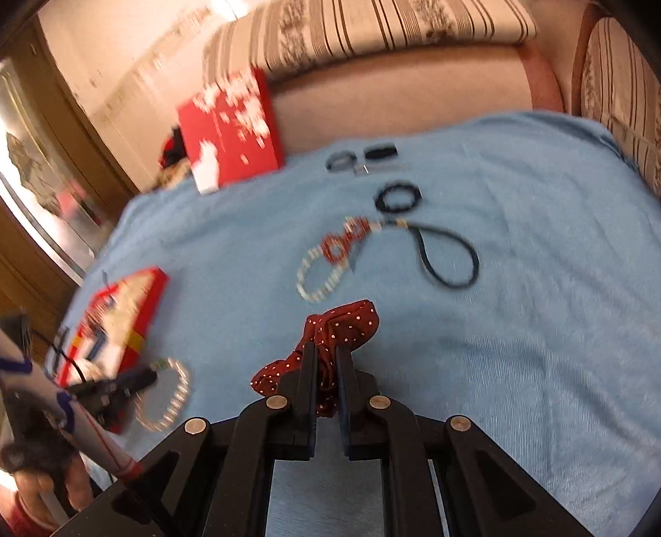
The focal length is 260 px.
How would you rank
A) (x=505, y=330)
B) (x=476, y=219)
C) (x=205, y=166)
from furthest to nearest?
(x=205, y=166) > (x=476, y=219) > (x=505, y=330)

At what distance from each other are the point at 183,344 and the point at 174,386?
0.053 metres

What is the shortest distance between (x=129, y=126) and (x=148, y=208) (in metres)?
0.701

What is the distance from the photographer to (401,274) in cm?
22.7

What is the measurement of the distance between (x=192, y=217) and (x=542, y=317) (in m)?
0.575

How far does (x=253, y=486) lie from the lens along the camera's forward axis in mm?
38

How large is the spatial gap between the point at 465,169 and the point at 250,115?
39.5cm

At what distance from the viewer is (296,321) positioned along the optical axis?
0.759 feet

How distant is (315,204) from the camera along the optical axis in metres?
0.338

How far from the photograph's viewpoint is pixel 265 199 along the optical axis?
401 mm

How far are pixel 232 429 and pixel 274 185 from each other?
1.397 ft

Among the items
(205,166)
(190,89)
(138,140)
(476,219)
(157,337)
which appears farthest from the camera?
(138,140)

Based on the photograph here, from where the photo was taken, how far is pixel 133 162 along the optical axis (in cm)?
100.5

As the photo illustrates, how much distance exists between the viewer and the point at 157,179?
0.716 meters

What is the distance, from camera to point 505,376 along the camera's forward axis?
0.137 metres

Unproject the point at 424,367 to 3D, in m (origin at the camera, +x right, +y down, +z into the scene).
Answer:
(0.067, 0.068, 0.166)

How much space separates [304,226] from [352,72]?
36.4cm

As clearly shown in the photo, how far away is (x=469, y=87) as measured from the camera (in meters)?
0.362

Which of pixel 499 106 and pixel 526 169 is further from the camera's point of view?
pixel 499 106

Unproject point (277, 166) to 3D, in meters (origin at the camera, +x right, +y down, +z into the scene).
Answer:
(-0.100, -0.199, 0.477)

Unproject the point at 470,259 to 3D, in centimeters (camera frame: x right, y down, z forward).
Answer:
(12.5, -0.9, 21.0)

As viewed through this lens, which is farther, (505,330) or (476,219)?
(476,219)

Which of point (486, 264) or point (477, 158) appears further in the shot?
point (477, 158)
